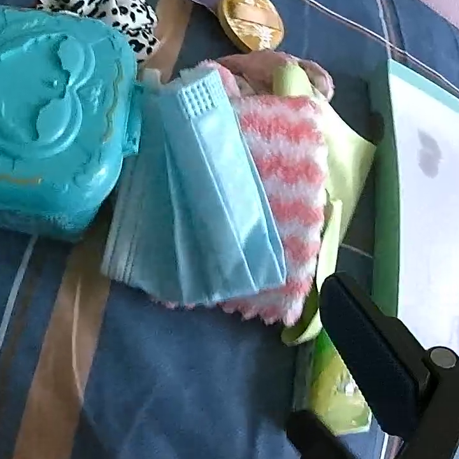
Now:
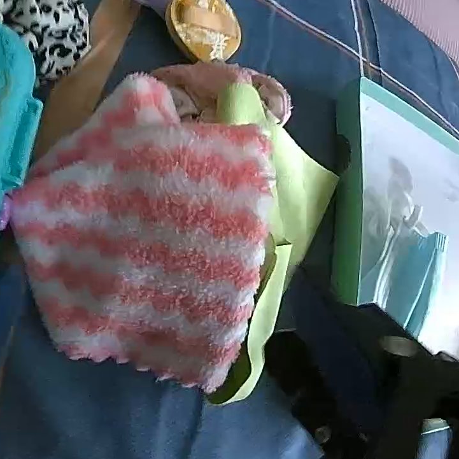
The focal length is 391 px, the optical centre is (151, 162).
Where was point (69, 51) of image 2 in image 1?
[143, 46]
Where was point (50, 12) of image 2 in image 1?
[127, 13]
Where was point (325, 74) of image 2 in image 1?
[357, 58]
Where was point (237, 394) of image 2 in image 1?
[308, 331]
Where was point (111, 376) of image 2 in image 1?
[197, 327]
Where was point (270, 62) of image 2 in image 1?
[308, 49]
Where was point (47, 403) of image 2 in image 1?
[142, 353]
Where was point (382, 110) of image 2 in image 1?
[410, 89]
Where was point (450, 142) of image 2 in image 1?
out of view
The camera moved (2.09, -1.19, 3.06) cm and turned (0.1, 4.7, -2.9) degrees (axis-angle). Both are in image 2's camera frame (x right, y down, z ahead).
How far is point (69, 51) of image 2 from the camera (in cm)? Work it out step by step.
In image 1: (143, 46)
Lens distortion: too large to triangulate
Estimated depth ≈ 18.3 cm
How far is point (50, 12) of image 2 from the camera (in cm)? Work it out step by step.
In image 1: (127, 13)
Lens distortion: too large to triangulate
Estimated depth ≈ 16.5 cm
